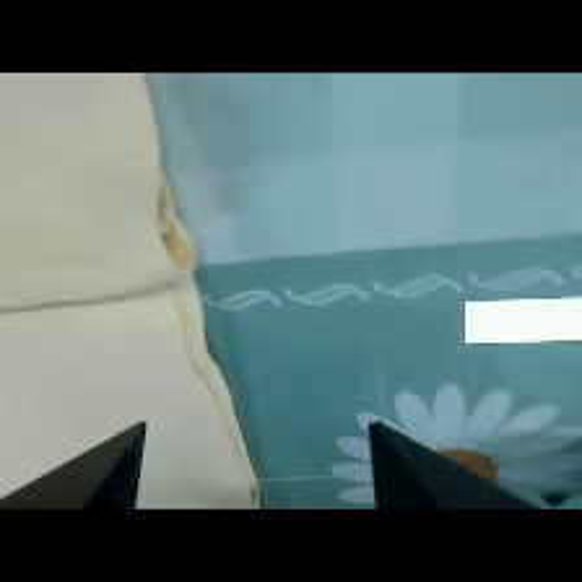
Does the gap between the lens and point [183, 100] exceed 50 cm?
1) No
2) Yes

1

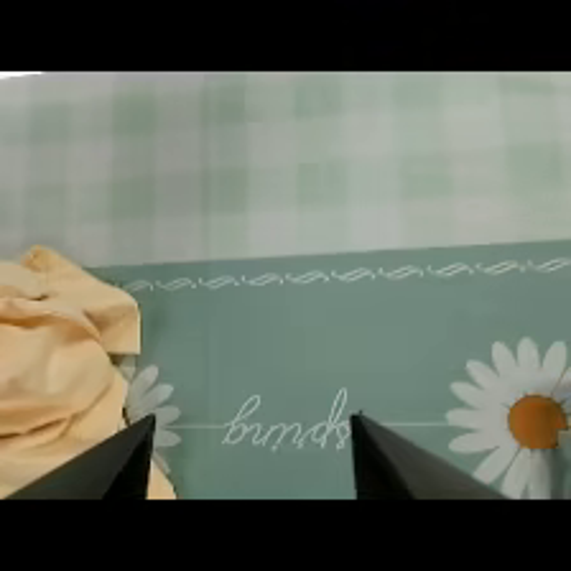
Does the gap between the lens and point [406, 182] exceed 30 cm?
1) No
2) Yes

2

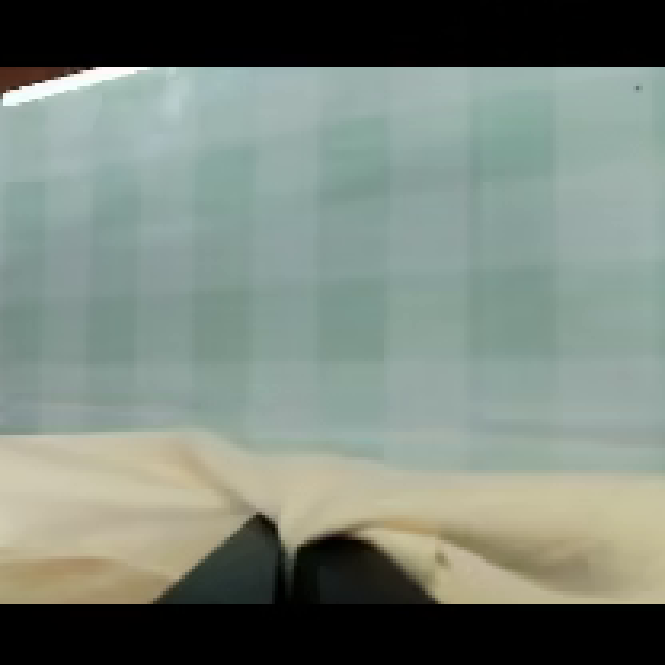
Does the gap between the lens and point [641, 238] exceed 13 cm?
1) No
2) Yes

2

